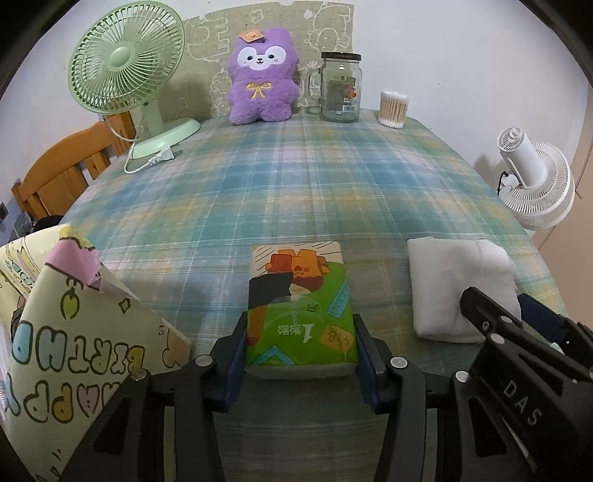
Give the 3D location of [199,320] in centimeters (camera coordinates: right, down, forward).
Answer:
(-6.3, 3.9, 13.1)

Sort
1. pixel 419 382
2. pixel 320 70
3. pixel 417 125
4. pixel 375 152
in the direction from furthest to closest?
pixel 417 125 → pixel 320 70 → pixel 375 152 → pixel 419 382

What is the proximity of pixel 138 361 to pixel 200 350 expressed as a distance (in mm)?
54

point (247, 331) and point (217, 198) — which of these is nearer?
point (247, 331)

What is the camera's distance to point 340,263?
122 millimetres

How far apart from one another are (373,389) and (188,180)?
0.279 metres

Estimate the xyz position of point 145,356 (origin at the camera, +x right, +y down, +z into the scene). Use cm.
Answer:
(-6.3, 3.9, 7.1)

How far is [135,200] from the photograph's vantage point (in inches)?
9.00

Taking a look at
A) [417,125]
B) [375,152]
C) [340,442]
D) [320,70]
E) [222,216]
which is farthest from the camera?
[417,125]

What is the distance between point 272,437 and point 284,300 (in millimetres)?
72

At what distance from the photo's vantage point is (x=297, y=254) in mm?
126

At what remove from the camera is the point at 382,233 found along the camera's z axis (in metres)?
0.174

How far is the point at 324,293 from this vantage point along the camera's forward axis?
0.109 meters

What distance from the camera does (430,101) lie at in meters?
0.398

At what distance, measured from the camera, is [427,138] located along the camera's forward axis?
335mm

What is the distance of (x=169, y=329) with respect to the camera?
9.6cm

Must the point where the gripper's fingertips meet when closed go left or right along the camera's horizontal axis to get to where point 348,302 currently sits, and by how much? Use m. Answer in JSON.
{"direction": "right", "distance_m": 0.024}

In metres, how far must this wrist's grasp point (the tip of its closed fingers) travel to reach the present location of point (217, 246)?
0.088

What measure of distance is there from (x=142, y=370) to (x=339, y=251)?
4.49 inches

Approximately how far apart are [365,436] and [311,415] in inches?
1.22

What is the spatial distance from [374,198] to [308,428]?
0.193 m

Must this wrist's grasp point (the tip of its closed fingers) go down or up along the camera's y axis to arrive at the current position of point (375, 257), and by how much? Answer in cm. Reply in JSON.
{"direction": "up", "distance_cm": 3.6}

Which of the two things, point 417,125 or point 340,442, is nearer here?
point 340,442

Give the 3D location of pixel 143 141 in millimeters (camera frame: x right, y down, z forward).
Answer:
(-322, -245, 346)

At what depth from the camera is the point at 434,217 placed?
188 mm

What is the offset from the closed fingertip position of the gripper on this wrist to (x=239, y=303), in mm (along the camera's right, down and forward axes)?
(-37, -7, 9)

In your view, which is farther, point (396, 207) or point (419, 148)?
point (419, 148)
